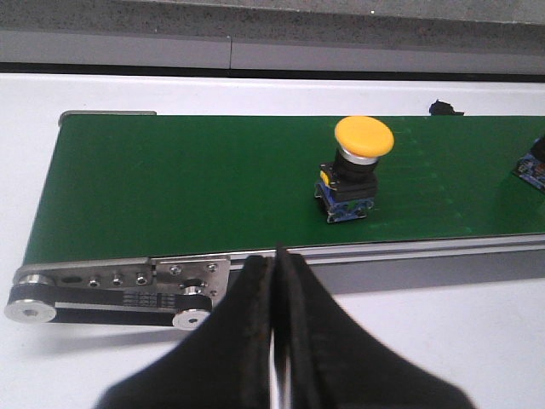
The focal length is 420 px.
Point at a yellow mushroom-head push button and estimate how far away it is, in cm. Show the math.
Pixel: (347, 187)
Edges: (334, 222), (369, 117)
Apparent size = √((369 − 334)² + (222 − 117)²) = 111 px
Real size ≈ 8.0 cm
Distance = focal length × real size ÷ apparent size = 420 × 8.0 ÷ 111 = 30.3 cm
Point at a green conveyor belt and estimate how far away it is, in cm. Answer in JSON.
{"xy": [139, 187], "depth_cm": 31.4}
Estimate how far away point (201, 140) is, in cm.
35.9
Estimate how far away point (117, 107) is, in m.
0.479
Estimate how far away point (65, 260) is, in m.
0.265
